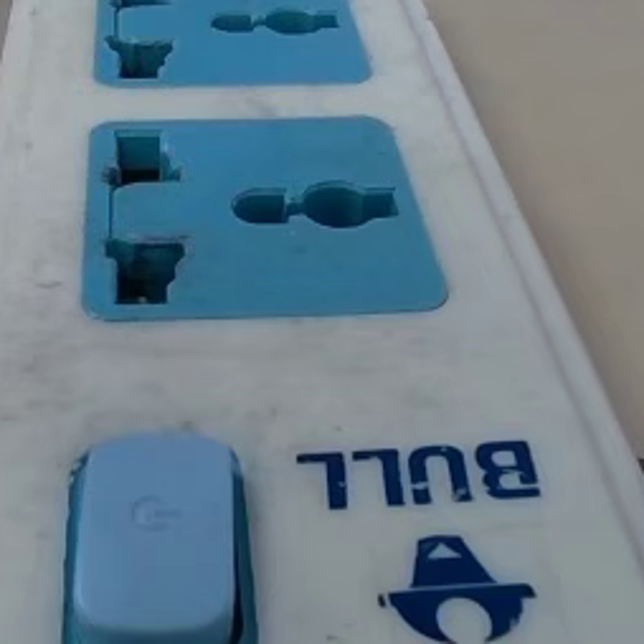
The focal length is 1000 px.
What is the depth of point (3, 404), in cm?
7.9
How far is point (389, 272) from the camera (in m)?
0.09
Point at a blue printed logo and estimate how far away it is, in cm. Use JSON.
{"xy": [444, 576], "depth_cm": 6.8}
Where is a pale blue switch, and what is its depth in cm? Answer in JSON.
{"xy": [153, 581], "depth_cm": 6.5}
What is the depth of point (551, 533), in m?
0.07
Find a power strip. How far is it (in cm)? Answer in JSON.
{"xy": [277, 404], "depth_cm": 7.9}
